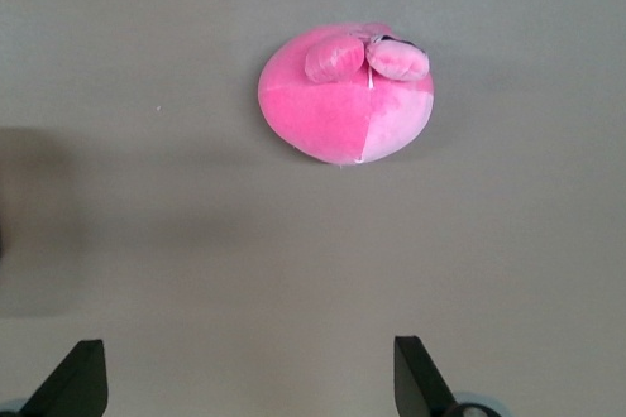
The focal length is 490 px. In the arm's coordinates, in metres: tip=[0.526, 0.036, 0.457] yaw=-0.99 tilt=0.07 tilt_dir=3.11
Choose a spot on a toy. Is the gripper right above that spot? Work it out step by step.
Toy: pixel (345, 91)
Where the gripper would land: (284, 154)
Error right in the image: about 0.062 m
Error up in the image: about 0.079 m
Image right, in the arm's axes = (cos(yaw), sin(yaw)) = (cos(-0.99), sin(-0.99)) = (0.549, -0.836)
Image up, in the arm's axes = (-sin(yaw), cos(yaw)) = (0.836, 0.549)
Move = error right * image right + error up * image up = 0.062 * (0.549, -0.836) + 0.079 * (0.836, 0.549) = (0.100, -0.008) m
Target = tip + move = (0.526, 0.036) + (0.100, -0.008) = (0.626, 0.028) m
Length of the move = sqrt(0.100^2 + (-0.008)^2) = 0.100 m
Lined up (within 0.02 m)? 0.100 >= 0.02, so no
